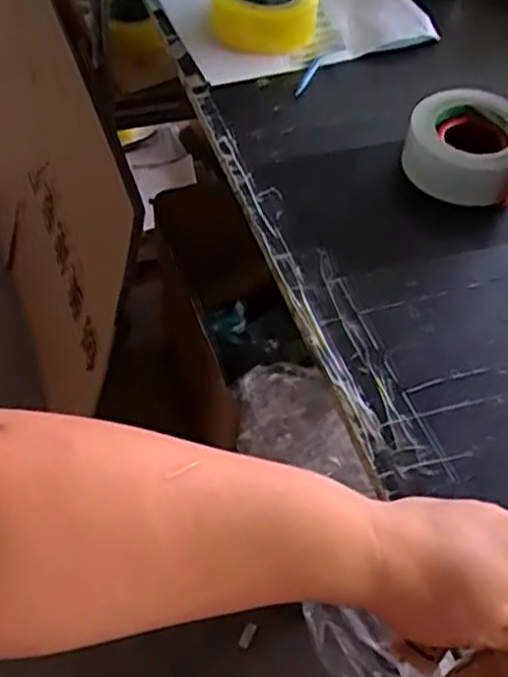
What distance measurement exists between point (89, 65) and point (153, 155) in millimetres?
514

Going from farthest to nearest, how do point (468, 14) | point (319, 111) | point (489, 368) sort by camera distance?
point (468, 14) → point (319, 111) → point (489, 368)

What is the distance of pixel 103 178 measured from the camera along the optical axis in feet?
4.978

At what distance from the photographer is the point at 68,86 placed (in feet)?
4.902

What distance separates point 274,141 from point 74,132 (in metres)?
0.954

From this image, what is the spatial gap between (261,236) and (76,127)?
104.8cm

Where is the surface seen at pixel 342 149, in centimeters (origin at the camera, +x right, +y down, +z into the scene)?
(9.0, -19.3, 73.9)

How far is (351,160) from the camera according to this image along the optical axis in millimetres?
728

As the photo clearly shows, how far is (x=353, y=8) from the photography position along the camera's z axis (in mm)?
884

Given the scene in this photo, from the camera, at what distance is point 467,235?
67.6 cm

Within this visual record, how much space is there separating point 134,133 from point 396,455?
1252 millimetres

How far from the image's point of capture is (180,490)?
29.9 centimetres

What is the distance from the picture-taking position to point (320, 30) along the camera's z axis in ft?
2.768

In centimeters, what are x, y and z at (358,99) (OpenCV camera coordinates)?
(11.3, -25.7, 78.2)

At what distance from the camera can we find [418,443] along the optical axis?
1.779 feet

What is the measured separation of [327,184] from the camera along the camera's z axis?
2.298ft

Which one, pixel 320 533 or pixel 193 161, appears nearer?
pixel 320 533

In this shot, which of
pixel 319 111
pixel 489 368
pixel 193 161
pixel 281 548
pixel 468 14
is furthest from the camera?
pixel 193 161

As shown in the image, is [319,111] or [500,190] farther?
[319,111]

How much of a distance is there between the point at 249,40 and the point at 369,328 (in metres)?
0.408

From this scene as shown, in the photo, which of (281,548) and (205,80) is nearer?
(281,548)

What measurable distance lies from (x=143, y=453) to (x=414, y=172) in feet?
1.641

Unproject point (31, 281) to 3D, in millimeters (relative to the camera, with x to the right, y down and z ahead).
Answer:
(-503, -128, 1612)
